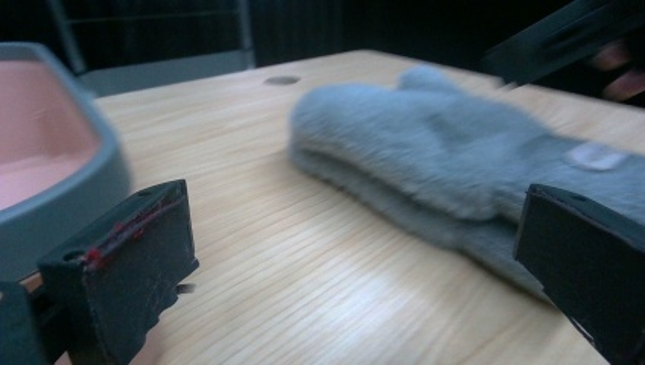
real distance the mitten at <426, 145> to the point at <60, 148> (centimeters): 29.0
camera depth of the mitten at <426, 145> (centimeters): 18.1
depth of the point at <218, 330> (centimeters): 14.4
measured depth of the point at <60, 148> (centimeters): 27.2
